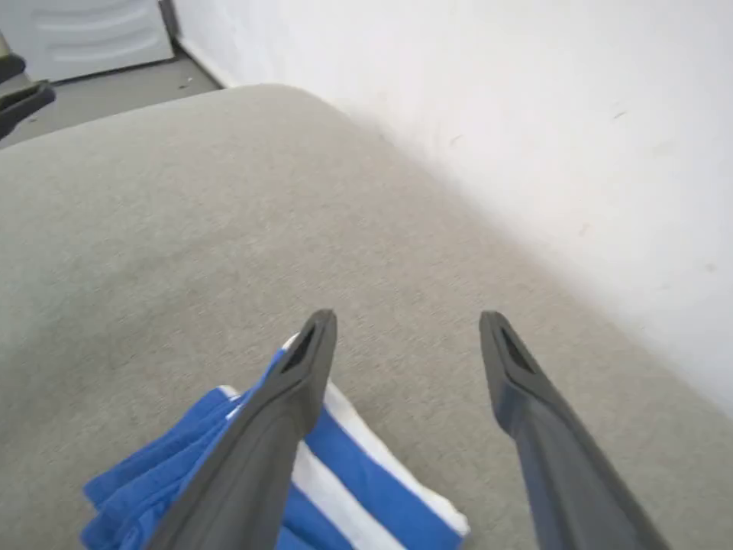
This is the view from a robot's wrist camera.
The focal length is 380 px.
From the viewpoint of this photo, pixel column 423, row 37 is 49.3 centimetres away.
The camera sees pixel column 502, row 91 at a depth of 43.0 centimetres.
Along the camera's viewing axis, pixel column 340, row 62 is 69.2 centimetres out.
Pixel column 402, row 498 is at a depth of 21.0 centimetres.
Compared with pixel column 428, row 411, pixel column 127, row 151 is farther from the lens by 20.1 centimetres.
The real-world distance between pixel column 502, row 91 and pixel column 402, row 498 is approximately 43.2 centimetres.
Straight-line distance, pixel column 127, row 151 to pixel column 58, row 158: 7.5 centimetres.
